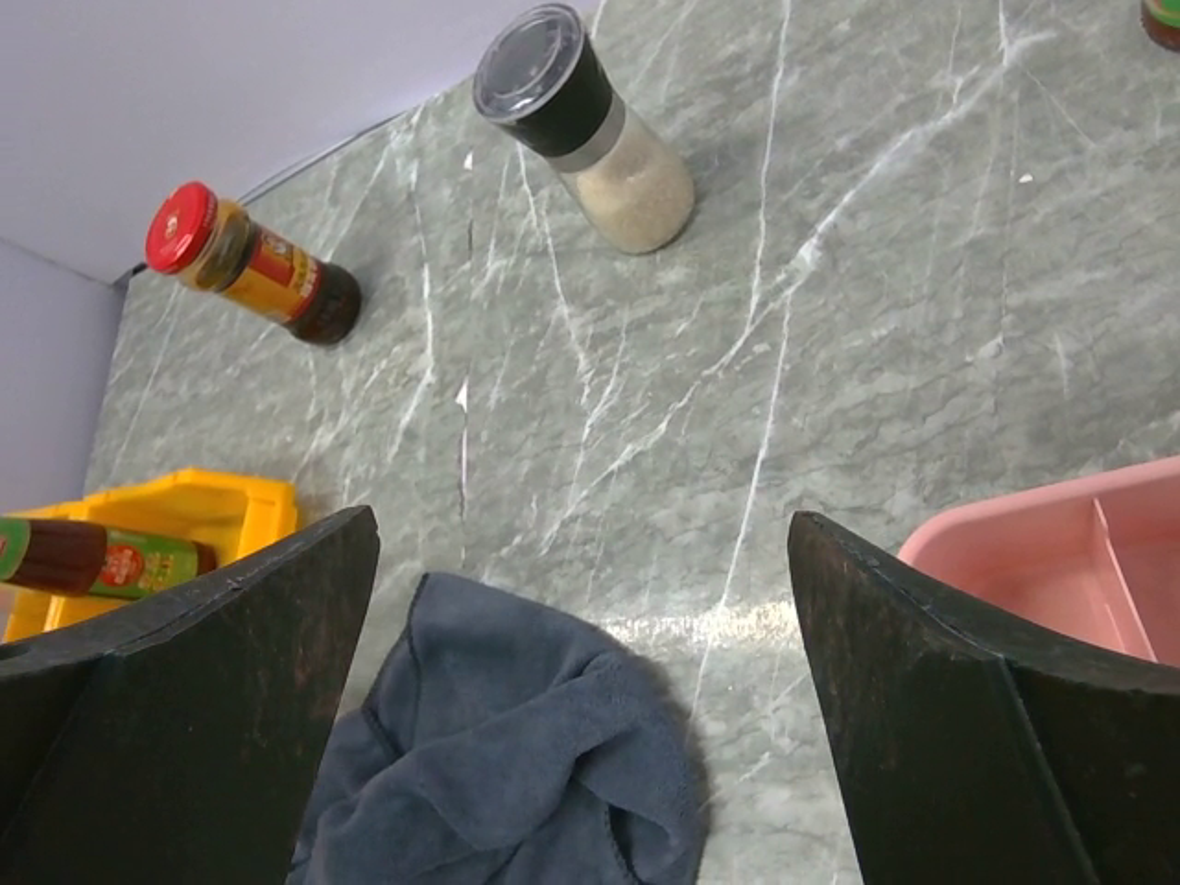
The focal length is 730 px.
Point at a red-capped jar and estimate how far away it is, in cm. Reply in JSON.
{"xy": [207, 244], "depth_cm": 46.3}
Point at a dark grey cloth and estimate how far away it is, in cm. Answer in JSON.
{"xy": [513, 755], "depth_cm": 34.6}
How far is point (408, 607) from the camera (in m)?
0.448
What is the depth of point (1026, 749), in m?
0.065
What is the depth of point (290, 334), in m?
0.605
